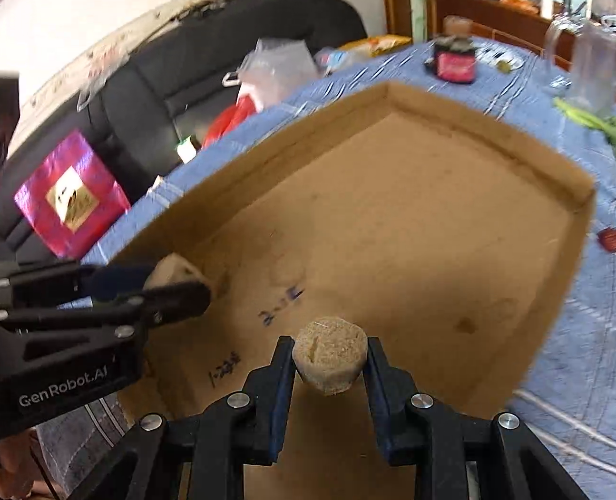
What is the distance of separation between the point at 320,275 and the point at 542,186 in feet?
0.60

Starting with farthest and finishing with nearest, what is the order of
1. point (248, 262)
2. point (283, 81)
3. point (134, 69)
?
point (134, 69) → point (283, 81) → point (248, 262)

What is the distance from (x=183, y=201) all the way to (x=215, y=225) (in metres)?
0.03

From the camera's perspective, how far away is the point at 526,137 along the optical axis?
159 mm

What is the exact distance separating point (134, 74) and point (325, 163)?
3.018 feet

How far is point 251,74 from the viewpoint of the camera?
61.4 centimetres

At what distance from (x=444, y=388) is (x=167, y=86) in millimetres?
1049

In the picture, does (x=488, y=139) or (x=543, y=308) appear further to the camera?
(x=488, y=139)

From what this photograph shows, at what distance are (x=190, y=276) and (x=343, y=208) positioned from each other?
0.11 meters

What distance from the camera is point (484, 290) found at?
0.462 feet

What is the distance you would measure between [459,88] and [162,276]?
1.183 feet

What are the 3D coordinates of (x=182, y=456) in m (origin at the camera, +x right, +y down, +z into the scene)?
(-0.035, 0.055, 0.059)

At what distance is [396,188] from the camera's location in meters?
0.20

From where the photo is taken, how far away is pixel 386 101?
0.25m

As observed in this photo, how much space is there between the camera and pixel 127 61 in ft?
2.23

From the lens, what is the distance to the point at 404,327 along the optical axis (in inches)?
5.49

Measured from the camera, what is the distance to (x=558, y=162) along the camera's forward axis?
0.475 ft

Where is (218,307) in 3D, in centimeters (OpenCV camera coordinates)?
(-5.4, 3.4, 16.9)

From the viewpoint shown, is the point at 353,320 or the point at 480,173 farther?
the point at 480,173

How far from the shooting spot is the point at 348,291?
0.16m

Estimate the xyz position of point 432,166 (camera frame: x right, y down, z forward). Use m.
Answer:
(0.095, -0.066, 0.204)

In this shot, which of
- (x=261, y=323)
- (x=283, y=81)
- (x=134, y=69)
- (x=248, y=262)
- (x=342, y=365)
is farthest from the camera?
(x=134, y=69)
